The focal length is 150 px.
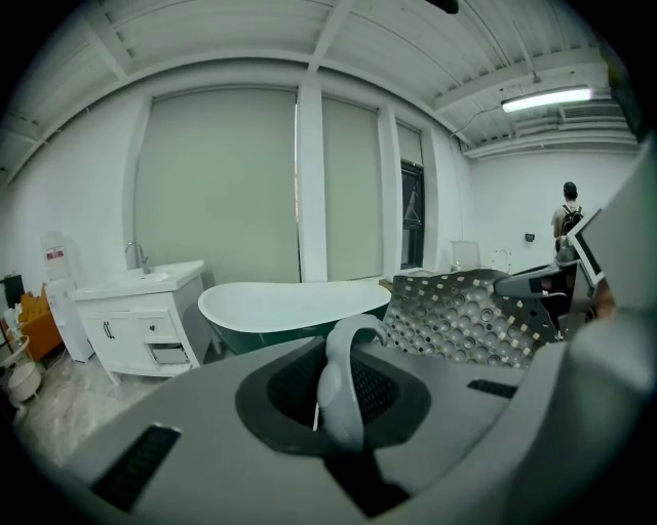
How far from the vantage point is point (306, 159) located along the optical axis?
3.992 feet

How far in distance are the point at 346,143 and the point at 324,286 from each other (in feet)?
5.158

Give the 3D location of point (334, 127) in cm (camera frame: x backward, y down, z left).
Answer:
(-138.7, -148.2, -6.2)

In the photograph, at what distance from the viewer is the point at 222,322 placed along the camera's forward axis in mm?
560

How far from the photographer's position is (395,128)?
4.791 ft

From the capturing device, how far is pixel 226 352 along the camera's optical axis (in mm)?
1157

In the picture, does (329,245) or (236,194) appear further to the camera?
(329,245)

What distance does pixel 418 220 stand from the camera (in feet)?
7.221

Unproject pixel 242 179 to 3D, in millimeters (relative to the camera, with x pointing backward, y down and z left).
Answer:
(-1172, -728, 753)

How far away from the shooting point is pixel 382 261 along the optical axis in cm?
191.1

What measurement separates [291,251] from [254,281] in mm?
448

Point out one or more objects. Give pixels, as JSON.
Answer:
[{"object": "grey strip", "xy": [344, 379]}, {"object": "person", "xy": [565, 220]}]

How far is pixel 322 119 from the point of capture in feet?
4.339

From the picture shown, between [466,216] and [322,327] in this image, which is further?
[466,216]

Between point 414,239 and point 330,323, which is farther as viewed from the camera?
point 414,239

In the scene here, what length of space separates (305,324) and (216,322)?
39.3cm

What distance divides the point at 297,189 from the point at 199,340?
4.745 feet

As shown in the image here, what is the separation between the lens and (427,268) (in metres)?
2.202
